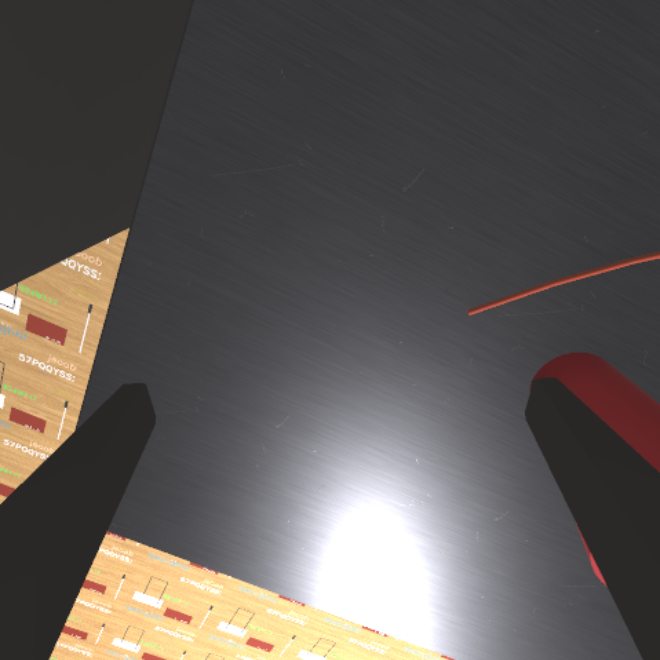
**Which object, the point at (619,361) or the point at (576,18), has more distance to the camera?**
The point at (619,361) is further away.

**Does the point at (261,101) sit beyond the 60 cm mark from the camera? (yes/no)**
No

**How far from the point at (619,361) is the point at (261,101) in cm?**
It comes to 25.3 cm.

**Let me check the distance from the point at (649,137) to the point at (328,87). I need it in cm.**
roughly 15.9 cm

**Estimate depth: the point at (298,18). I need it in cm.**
About 20.8 cm from the camera.

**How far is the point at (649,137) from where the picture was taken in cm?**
Looks like 21.8 cm.

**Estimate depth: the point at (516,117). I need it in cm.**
Somewhere near 21.9 cm.

